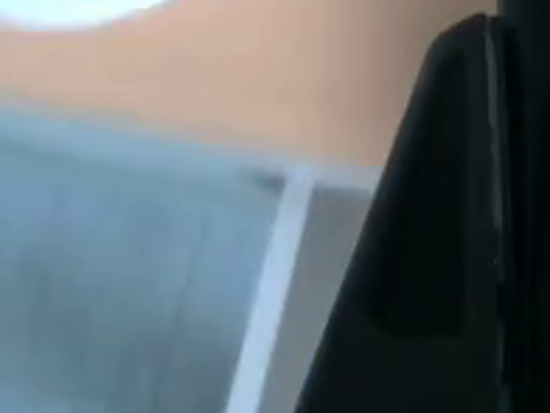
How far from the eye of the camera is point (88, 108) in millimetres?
279

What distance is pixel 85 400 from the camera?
1.129m

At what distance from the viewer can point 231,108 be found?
0.860 feet

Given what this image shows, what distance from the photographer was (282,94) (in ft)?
0.845

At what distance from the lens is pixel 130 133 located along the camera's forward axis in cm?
28.1

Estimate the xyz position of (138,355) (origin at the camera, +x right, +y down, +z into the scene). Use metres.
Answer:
(-0.141, 0.161, 1.104)

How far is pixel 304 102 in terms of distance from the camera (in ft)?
0.836

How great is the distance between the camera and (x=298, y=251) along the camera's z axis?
482 mm

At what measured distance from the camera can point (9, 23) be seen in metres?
0.291

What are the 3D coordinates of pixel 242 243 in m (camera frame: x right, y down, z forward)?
(-0.030, 0.038, 1.061)

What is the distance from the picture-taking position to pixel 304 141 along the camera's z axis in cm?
25.3

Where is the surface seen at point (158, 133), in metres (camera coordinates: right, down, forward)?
(-0.031, -0.022, 0.273)
